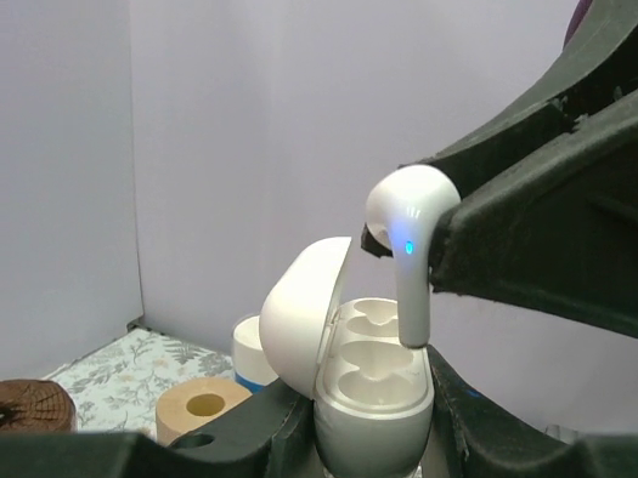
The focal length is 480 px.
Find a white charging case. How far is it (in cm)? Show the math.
Pixel: (338, 353)
Opposite edges: (295, 260), (409, 472)
Span in pixels = √((409 - 295)² + (472 - 260)²) = 241 px
Physical span ≈ 4.9 cm
Distance = focal length × physical span / span in pixels = 480 × 4.9 / 241 = 9.8 cm
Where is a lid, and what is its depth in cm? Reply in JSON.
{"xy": [304, 301], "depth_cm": 8.9}
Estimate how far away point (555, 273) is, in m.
0.092
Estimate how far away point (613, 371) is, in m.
0.687
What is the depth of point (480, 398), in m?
0.097
